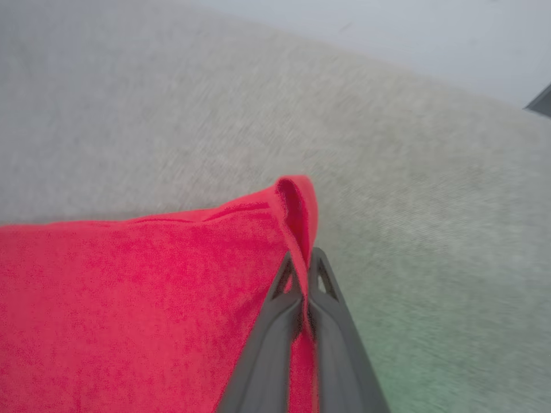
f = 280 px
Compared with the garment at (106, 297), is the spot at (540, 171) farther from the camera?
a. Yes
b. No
a
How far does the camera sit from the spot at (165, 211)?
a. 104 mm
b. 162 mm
b
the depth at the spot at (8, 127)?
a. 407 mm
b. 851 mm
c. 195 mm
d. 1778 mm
c
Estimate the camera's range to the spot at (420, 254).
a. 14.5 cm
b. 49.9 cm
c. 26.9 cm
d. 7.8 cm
a
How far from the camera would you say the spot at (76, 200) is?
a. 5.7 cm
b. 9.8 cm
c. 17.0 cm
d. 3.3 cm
c
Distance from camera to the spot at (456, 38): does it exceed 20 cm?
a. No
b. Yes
b
